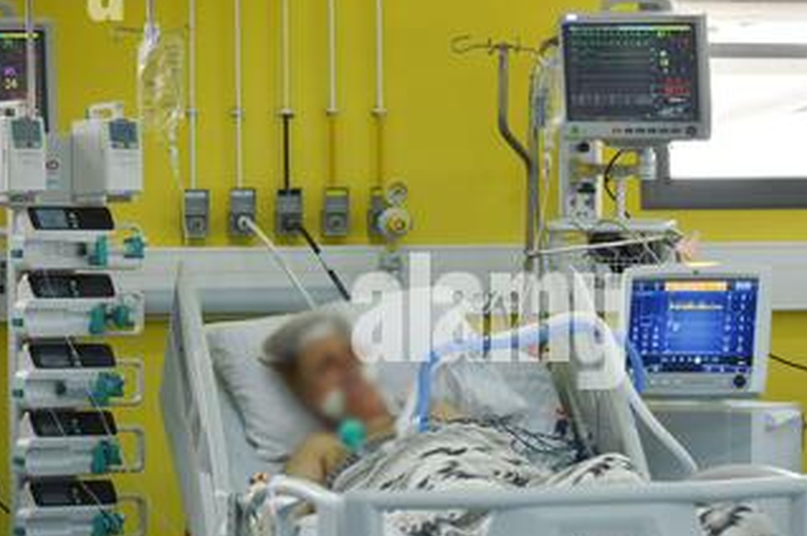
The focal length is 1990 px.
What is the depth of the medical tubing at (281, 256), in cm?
575.8
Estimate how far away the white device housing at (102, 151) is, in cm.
500.8
